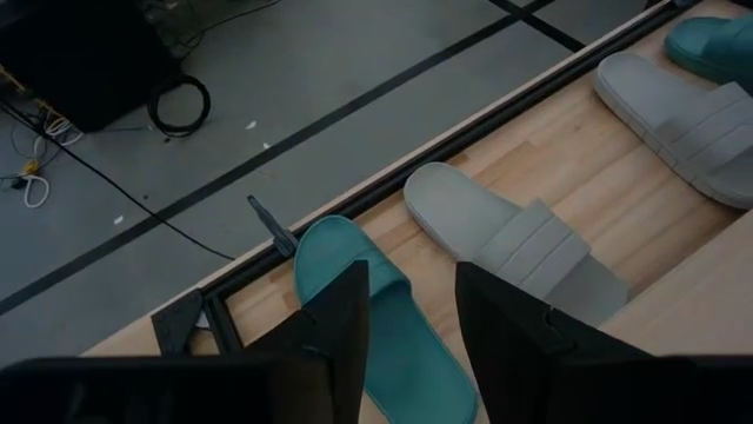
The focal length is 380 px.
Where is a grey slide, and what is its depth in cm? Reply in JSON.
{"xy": [515, 240], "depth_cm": 37.1}
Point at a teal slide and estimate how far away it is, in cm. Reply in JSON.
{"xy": [419, 388], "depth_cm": 34.8}
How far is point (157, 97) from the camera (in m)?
1.776
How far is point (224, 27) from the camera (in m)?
2.286
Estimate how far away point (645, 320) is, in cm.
23.6
